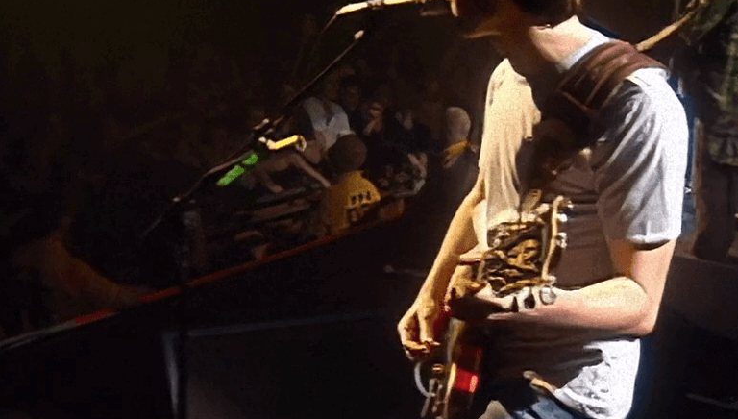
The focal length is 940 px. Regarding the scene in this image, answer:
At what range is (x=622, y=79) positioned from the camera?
1.52 meters

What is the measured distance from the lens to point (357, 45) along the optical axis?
6.75ft

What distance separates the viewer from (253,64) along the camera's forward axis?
3.83 metres

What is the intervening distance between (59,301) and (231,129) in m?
1.00

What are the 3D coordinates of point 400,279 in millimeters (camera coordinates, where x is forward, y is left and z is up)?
(3254, -101, -238)

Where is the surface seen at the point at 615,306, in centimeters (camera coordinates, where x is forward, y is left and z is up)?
(155, -39, -15)

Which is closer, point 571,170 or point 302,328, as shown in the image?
point 571,170

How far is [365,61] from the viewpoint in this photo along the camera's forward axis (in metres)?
3.20

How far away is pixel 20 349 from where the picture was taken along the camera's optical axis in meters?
3.56

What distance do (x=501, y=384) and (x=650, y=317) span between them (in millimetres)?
284

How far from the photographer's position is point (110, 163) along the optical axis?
153 inches

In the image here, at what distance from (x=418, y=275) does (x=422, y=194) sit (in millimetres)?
293

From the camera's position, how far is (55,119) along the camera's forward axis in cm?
422

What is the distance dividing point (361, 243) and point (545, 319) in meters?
1.93

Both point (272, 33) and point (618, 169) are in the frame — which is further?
point (272, 33)

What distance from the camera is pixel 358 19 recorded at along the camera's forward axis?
2.09m

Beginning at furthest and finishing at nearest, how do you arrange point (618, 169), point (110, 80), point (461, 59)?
point (110, 80)
point (461, 59)
point (618, 169)

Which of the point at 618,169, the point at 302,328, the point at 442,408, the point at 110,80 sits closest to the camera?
the point at 618,169

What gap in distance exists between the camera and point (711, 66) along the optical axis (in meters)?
2.62

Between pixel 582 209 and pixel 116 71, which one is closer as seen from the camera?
pixel 582 209

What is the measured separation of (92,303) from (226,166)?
67.7 inches

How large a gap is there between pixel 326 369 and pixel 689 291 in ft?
3.43

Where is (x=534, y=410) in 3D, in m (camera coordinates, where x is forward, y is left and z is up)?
(1.68, -0.28, -0.35)
